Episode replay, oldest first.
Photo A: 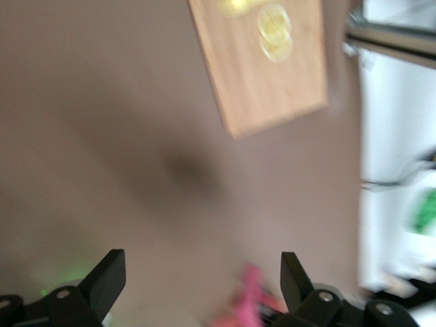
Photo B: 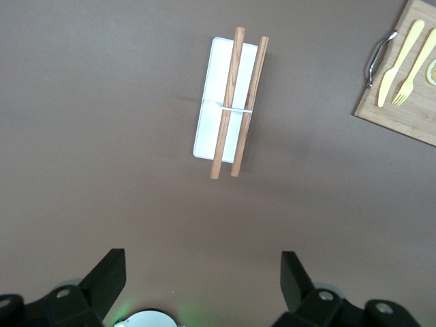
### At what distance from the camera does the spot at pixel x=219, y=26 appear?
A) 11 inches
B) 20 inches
B

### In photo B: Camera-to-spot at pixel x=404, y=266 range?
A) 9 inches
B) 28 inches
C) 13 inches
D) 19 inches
B

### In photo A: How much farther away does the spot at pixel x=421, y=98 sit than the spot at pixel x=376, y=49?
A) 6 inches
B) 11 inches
A

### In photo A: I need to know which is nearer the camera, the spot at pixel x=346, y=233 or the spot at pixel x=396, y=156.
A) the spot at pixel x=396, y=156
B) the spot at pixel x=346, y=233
A

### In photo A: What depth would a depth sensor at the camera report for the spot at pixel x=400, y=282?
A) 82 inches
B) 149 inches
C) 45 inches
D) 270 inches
C

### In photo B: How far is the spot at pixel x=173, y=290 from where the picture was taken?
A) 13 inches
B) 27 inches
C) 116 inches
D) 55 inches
B

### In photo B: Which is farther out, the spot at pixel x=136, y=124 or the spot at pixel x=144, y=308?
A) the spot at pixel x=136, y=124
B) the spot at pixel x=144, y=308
B

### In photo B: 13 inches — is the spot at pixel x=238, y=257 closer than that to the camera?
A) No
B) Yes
A

